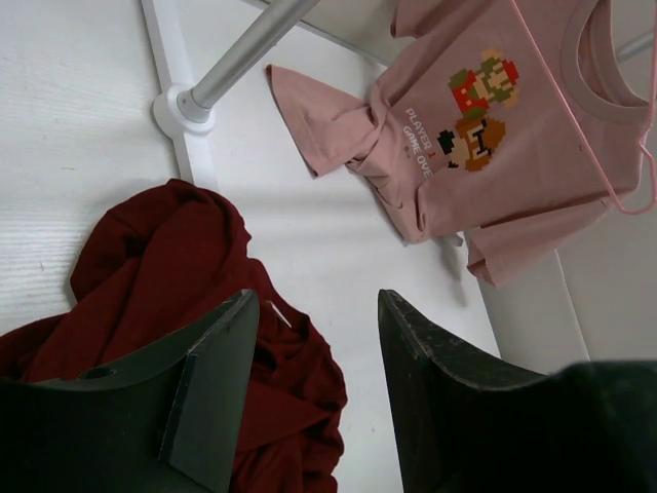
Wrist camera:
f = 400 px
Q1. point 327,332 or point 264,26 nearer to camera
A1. Point 264,26, it seems.

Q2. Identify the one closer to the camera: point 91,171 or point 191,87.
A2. It looks like point 91,171 is nearer.

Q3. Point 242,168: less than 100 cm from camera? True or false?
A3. true

